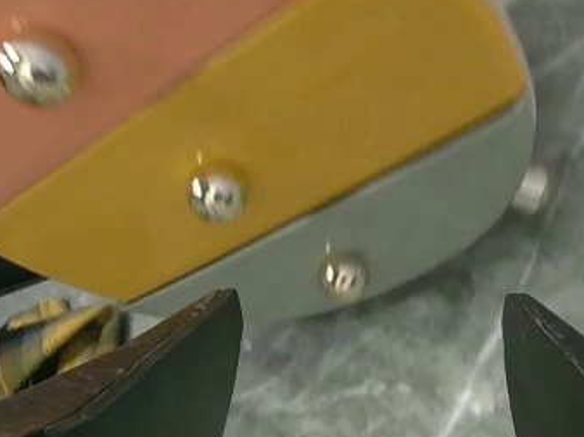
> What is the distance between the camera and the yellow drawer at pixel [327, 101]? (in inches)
8.9 inches
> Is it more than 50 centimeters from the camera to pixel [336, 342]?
no
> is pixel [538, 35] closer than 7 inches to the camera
no
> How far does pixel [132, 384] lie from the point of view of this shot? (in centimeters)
9.7 centimeters
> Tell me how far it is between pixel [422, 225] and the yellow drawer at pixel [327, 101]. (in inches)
3.4 inches
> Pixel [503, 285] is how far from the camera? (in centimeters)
31.5 centimeters
